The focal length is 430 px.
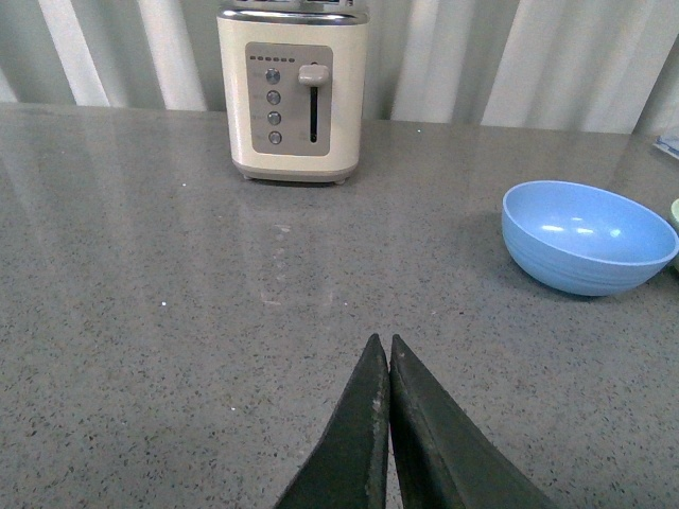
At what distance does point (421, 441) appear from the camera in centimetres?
6.9

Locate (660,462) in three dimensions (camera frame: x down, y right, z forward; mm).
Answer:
(110, 175, 229)

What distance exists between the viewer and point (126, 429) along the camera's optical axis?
0.765 feet

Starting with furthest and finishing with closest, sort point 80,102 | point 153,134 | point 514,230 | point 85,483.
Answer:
1. point 80,102
2. point 153,134
3. point 514,230
4. point 85,483

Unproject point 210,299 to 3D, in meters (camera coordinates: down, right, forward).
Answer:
(0.030, -0.100, 0.328)

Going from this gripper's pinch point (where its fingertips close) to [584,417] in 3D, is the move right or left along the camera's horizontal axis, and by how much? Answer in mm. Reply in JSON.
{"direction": "right", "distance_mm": 138}

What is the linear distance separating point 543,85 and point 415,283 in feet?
1.764

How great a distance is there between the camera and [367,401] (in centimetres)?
7.5

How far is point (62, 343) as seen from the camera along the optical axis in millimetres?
285

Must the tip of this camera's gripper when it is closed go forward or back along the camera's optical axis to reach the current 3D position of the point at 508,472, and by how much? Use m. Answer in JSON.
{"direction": "back", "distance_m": 0.041}

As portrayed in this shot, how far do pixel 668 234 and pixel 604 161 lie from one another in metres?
0.346

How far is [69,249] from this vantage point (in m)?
0.378

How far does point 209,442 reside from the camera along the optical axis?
229 millimetres

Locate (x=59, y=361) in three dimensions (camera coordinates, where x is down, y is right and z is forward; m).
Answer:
(0.065, -0.181, 0.272)

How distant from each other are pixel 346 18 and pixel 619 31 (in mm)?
506

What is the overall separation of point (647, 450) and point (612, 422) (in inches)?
0.79

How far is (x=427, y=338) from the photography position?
0.990 ft

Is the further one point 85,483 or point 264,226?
point 264,226

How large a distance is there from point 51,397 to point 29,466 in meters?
0.043

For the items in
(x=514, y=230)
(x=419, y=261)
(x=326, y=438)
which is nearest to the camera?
(x=326, y=438)

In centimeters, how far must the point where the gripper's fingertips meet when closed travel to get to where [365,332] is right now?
20.5

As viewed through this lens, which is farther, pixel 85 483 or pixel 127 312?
pixel 127 312

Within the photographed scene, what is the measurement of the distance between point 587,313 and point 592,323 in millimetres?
13

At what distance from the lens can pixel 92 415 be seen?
240 millimetres

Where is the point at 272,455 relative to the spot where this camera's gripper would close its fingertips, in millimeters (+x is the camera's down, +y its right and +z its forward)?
(82, -45, 123)

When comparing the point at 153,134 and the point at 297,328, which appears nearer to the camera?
the point at 297,328

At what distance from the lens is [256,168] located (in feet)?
1.552
